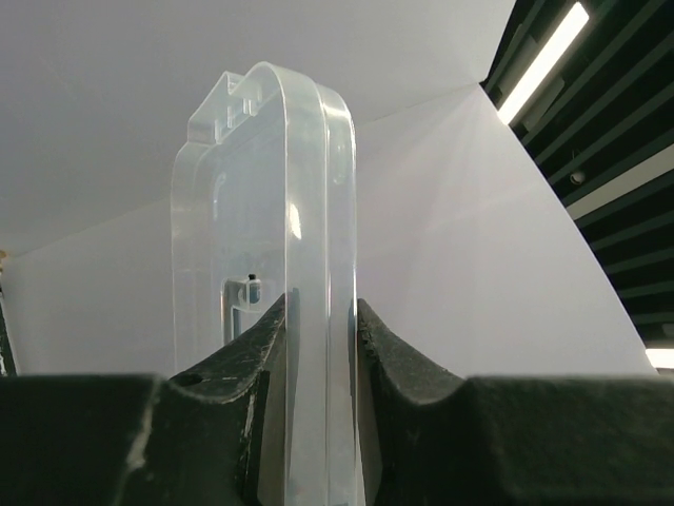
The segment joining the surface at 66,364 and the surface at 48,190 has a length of 0.30 metres.
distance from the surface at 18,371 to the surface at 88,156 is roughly 0.38 metres
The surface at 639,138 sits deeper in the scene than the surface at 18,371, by 1.41 metres.
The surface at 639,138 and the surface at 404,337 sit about 2.16 metres from each other.
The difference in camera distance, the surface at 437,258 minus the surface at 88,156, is 0.11 metres.
